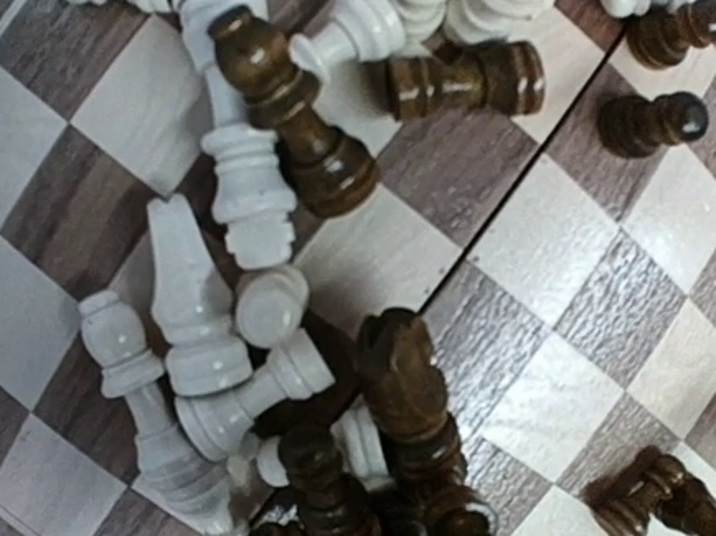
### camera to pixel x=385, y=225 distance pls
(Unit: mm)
119 mm

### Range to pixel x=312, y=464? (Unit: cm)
10.0 cm

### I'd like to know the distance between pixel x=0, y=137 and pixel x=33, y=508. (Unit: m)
0.091 m

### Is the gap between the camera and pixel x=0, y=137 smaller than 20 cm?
yes

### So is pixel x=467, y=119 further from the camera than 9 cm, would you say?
yes

